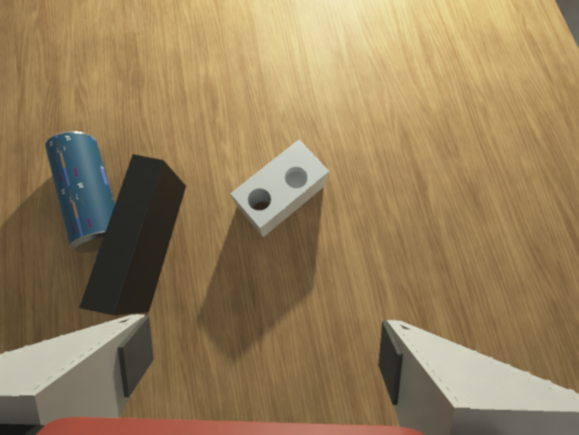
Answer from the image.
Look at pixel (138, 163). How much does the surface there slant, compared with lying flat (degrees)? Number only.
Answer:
0
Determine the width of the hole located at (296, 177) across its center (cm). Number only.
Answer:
2.6
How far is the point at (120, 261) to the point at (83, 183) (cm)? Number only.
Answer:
11.4
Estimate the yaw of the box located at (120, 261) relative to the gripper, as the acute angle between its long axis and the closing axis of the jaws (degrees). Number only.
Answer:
80
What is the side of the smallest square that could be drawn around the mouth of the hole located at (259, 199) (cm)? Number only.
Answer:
2.6
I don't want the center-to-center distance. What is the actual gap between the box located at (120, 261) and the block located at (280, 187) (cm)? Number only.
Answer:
6.8
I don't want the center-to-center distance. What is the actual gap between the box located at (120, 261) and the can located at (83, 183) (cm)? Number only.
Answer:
1.4
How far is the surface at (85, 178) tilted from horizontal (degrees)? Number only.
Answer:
34
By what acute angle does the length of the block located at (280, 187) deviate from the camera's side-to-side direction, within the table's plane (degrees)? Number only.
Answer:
41
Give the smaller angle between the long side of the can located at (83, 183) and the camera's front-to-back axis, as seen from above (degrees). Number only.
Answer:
26
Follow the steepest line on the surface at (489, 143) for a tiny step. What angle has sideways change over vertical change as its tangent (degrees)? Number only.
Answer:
90
